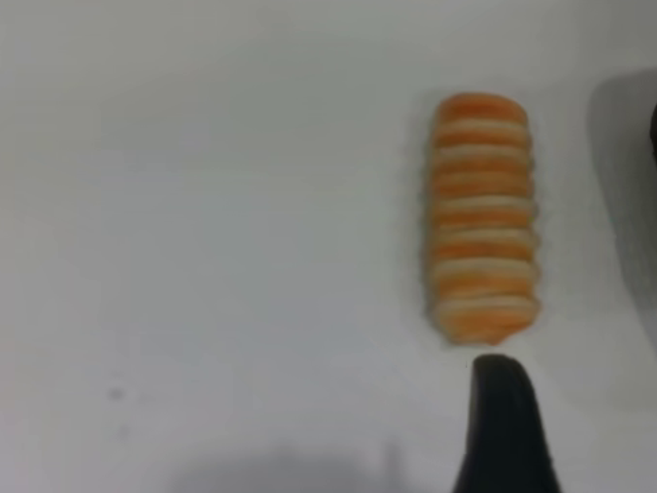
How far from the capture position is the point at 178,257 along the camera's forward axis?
1.592 ft

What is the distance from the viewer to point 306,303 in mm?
477

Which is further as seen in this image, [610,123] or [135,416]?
[610,123]

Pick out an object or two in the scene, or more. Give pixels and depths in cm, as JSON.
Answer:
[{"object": "long bread", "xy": [482, 217], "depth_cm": 45.2}]

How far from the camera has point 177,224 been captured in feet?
1.612

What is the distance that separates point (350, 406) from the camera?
0.460 metres

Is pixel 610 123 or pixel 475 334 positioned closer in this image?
pixel 475 334

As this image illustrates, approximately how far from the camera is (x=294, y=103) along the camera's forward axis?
20.23 inches

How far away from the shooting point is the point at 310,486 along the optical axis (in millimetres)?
448

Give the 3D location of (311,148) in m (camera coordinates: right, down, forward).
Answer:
(-0.010, -0.060, 0.505)

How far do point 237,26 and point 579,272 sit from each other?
26.3cm

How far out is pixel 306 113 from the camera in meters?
0.512

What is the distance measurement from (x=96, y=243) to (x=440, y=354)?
20.9 cm

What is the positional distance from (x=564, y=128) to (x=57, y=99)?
313 mm

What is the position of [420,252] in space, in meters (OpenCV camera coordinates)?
(0.055, 0.004, 0.485)

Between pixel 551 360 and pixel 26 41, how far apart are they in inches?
14.75

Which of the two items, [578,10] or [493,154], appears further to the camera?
[578,10]

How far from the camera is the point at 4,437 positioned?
457 mm
